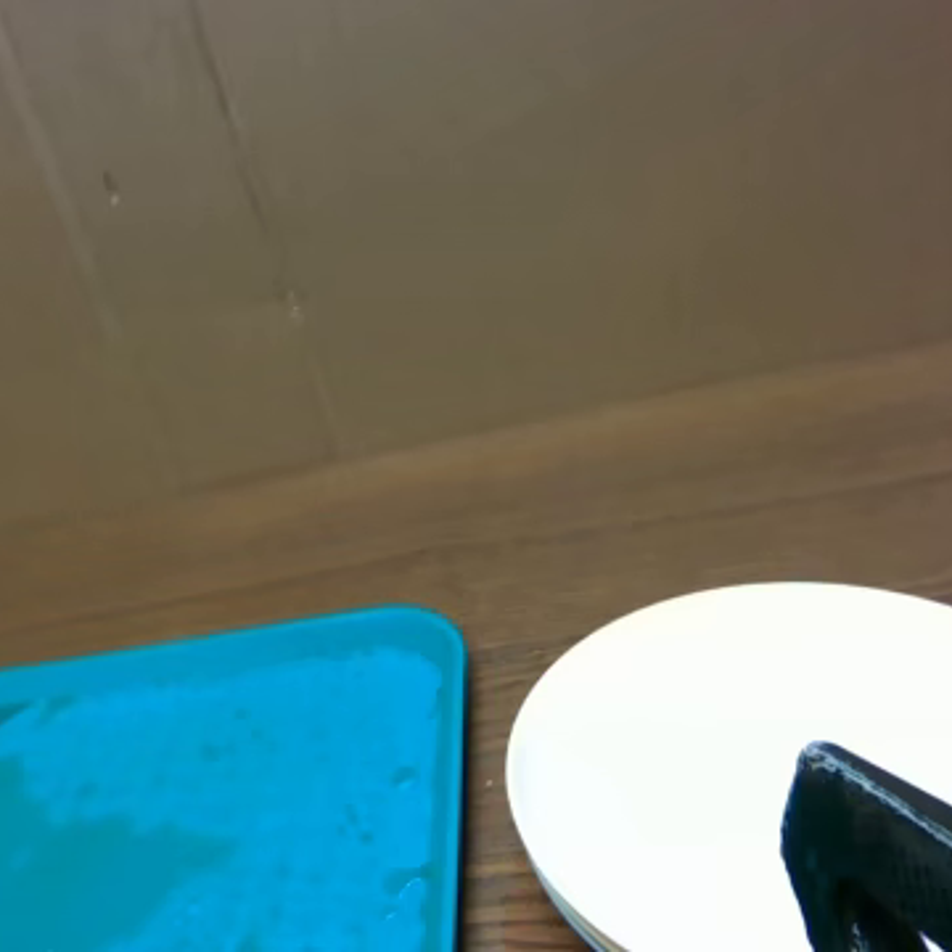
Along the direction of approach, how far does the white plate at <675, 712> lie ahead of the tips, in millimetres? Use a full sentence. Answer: The along-axis distance from the fingertips to the white plate at <675, 712> works out to 187 mm.
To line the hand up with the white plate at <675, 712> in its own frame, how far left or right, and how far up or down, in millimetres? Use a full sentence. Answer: To line the gripper up with the white plate at <675, 712> in its own frame, it should move 115 mm right and 147 mm down.
